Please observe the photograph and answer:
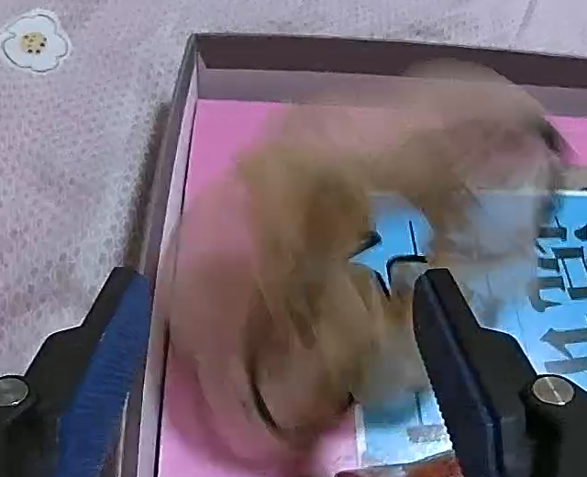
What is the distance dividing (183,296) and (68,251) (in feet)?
0.18

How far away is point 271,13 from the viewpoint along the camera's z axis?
275 millimetres

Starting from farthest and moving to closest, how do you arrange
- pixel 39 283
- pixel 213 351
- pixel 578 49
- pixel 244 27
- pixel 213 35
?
pixel 578 49 → pixel 244 27 → pixel 213 35 → pixel 39 283 → pixel 213 351

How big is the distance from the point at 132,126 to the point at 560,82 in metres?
0.20

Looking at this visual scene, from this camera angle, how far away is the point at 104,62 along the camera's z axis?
23.6 cm

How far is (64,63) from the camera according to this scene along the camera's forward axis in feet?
0.76

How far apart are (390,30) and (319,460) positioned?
216 millimetres

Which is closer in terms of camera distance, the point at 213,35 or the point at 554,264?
the point at 554,264

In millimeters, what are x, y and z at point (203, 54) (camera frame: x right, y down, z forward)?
(-38, -76, 226)

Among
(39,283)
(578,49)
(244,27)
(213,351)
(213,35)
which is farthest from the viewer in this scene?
(578,49)

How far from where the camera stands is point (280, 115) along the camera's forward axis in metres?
0.23

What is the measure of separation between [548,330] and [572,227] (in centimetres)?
5.2

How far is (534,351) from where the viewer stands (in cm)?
18.0

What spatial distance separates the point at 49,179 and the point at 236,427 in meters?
0.12

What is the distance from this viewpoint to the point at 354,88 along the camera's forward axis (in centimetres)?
23.7

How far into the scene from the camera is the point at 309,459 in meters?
0.16

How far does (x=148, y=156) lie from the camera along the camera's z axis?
0.21m

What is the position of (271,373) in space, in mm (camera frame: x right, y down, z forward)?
(-6, 37, 152)

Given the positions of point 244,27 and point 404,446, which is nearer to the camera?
point 404,446

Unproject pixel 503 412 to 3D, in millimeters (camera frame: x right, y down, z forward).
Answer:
(30, 26, 76)

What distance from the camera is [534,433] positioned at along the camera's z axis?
0.07 metres
